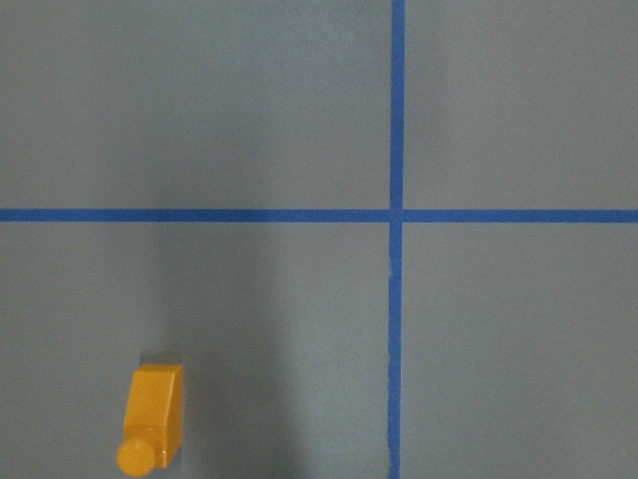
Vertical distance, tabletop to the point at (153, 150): 0.000 meters
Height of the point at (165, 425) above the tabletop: 0.037 meters
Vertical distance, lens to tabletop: 0.356 meters
